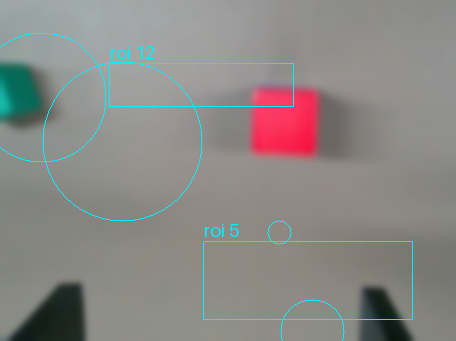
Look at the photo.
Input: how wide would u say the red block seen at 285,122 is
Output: Approximately 2 inches.
